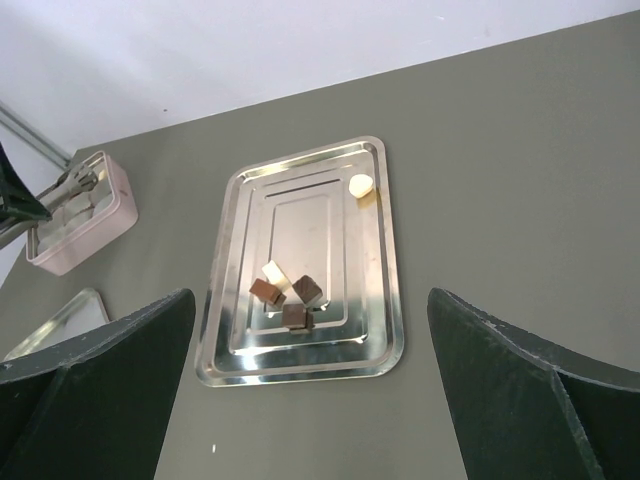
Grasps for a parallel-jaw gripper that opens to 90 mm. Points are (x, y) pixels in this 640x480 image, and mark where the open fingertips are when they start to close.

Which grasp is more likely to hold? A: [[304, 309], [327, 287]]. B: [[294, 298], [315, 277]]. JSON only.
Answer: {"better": "B", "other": "slips"}

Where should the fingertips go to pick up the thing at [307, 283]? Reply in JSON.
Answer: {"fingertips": [[291, 298], [322, 277]]}

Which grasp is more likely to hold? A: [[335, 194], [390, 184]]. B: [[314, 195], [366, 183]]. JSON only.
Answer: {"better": "A", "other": "finger_hits_object"}

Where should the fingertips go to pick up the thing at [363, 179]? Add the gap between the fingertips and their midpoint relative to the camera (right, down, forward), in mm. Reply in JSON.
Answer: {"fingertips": [[344, 197], [381, 181]], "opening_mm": 54, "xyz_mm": [59, -73, 538]}

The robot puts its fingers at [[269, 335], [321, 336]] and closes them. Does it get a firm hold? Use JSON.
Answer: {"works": false, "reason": "misses"}

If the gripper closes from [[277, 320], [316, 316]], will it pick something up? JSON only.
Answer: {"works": true}

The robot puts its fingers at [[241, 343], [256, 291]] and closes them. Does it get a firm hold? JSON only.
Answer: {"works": false, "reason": "finger_hits_object"}

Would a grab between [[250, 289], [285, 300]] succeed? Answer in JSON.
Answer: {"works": true}

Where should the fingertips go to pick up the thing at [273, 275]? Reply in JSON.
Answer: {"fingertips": [[255, 311], [289, 258]]}

